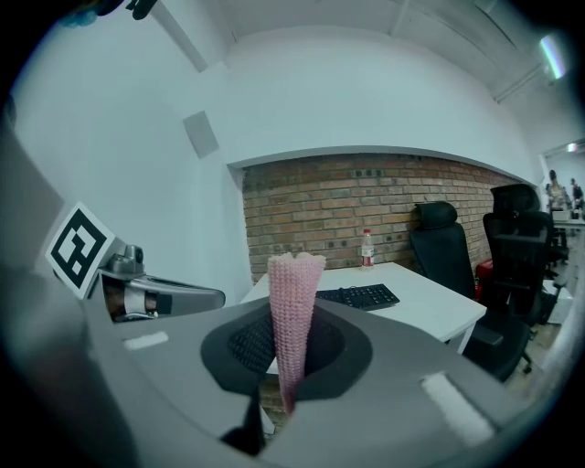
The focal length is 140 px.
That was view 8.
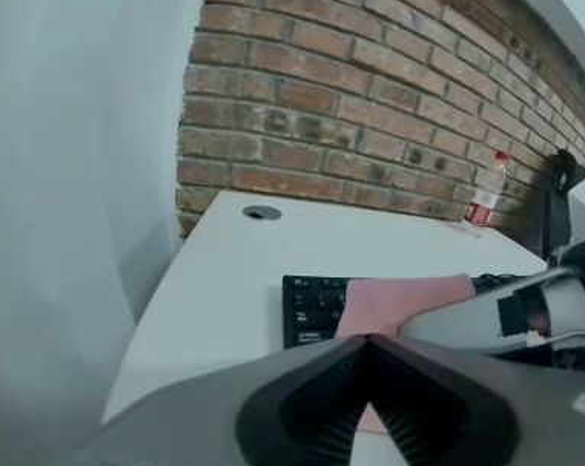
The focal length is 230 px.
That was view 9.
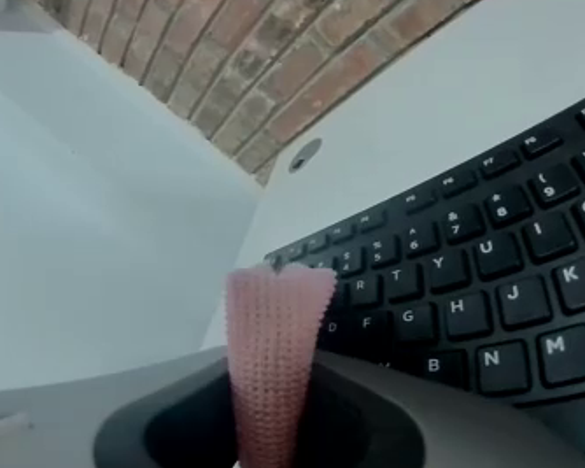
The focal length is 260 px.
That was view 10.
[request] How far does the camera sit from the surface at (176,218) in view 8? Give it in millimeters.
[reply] 490 millimeters
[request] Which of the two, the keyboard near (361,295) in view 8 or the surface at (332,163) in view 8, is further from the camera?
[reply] the surface at (332,163) in view 8
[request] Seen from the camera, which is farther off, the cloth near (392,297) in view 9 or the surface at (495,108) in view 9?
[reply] the surface at (495,108) in view 9
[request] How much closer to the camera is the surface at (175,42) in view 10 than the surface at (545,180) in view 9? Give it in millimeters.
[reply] 145 millimeters
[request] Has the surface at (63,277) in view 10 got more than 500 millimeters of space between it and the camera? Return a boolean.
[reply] false
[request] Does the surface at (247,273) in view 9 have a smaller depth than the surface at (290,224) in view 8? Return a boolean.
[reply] true
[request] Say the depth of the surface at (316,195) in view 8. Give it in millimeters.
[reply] 800 millimeters
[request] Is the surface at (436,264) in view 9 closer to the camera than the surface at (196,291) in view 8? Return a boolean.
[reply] false
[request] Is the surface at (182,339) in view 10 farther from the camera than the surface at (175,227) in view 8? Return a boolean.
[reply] false
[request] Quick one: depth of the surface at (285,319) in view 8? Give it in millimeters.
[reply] 76 millimeters
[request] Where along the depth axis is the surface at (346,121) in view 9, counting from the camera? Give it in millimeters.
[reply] 440 millimeters
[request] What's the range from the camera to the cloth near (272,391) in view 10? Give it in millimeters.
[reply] 75 millimeters
